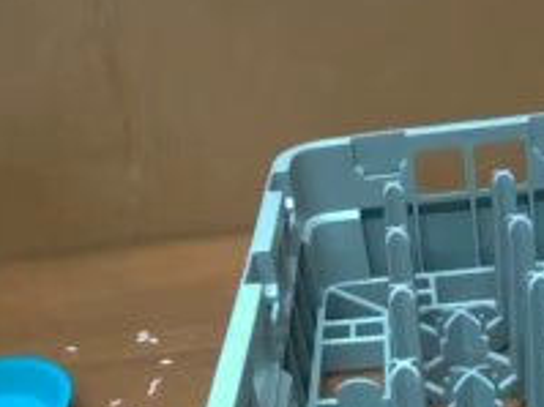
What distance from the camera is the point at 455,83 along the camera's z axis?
594mm

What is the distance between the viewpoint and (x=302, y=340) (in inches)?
16.65

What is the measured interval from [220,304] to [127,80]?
0.562 ft

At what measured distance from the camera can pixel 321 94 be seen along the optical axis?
23.78 inches

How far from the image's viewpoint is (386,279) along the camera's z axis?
19.59 inches

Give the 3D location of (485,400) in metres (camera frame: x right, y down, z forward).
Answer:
(0.093, 0.086, 0.379)

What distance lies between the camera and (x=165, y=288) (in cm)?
58.2

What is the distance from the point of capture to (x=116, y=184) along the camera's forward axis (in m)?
0.642

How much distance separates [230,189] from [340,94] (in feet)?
0.344

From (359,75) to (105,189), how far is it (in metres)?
0.200

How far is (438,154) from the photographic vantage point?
0.485m

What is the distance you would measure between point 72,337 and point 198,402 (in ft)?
0.411

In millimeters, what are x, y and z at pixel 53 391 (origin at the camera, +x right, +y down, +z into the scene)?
(-114, 99, 462)

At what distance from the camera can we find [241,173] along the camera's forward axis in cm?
63.2

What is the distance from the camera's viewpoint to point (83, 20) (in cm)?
59.5

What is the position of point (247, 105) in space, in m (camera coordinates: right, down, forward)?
(-0.016, -0.066, 0.611)

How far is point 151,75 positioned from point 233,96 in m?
0.057
